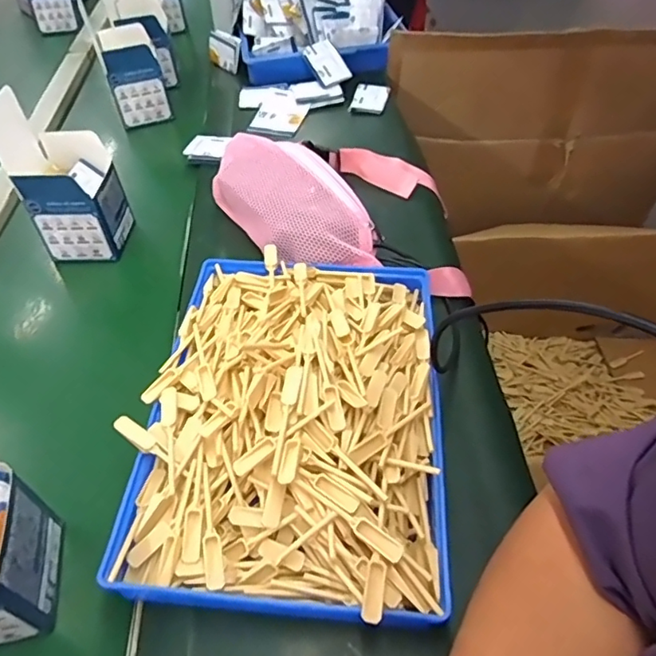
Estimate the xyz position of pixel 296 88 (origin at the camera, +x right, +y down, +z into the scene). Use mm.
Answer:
(-51, -384, 858)

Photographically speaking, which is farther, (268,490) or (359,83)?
(359,83)

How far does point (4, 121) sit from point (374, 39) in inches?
22.96

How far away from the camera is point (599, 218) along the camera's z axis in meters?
1.219

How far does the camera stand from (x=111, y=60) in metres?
0.779

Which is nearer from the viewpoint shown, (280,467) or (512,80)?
(280,467)

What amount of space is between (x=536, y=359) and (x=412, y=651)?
0.705 metres

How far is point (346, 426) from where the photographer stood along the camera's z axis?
0.425 metres

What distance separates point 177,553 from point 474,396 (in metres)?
0.284

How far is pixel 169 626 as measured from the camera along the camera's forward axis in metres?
0.392

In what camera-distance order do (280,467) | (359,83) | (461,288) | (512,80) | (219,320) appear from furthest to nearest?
(512,80), (359,83), (461,288), (219,320), (280,467)

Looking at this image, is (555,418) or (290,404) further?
(555,418)

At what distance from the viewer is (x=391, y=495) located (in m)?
0.414

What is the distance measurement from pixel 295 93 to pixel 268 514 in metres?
0.681

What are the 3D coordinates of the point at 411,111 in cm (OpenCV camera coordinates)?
(15.1, -39.0, 97.3)

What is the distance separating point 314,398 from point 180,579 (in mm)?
156

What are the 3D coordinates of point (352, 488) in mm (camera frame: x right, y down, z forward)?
(17, 113, 396)

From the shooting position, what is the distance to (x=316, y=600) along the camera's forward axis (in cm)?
36.9

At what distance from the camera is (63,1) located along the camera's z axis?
1.069m

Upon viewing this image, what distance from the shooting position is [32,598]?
1.213ft

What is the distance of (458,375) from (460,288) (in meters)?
0.107

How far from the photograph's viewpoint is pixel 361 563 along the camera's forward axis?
14.59 inches

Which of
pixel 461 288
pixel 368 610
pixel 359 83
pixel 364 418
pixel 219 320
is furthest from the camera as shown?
pixel 359 83
